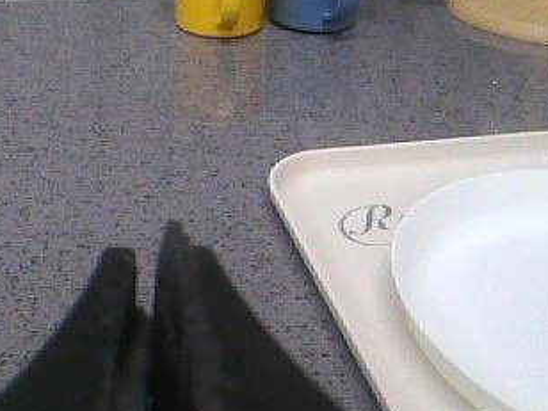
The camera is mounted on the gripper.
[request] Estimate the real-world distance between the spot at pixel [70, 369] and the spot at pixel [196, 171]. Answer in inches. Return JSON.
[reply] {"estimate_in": 14.8}
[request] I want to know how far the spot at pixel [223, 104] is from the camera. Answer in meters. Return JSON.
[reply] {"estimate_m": 0.532}
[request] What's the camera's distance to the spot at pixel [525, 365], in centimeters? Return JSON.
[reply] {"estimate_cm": 35.1}
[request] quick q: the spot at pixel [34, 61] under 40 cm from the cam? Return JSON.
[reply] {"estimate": false}
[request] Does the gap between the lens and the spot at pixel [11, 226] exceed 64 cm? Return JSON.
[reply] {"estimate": false}
